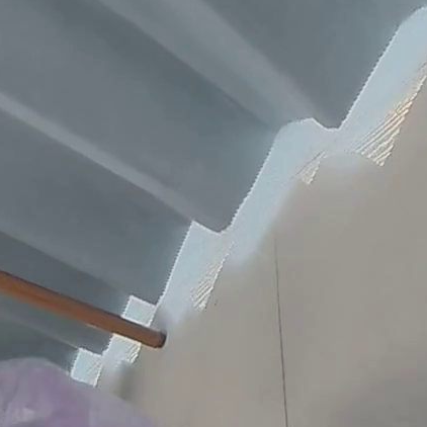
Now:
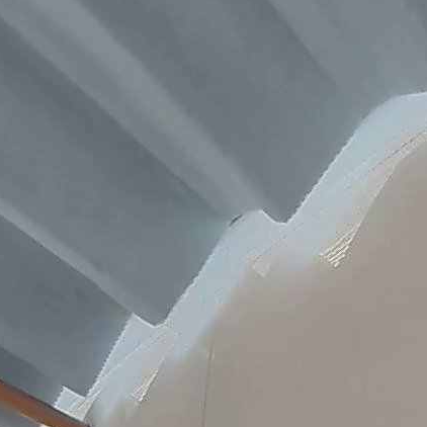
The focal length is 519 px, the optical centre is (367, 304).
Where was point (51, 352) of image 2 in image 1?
[120, 268]
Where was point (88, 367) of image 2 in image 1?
[156, 278]
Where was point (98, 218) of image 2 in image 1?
[159, 140]
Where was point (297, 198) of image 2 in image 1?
[346, 106]
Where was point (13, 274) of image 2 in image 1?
[78, 202]
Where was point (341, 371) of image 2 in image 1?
[403, 257]
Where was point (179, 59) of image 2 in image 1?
out of view
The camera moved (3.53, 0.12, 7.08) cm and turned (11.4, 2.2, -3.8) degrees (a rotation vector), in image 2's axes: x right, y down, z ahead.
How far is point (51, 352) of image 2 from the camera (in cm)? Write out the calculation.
Same point in image 1: (120, 268)
Lens distortion: too large to triangulate
Estimated depth ≈ 64.8 cm
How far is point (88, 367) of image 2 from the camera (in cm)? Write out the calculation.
Same point in image 1: (156, 278)
Lens distortion: too large to triangulate
Estimated depth ≈ 68.2 cm
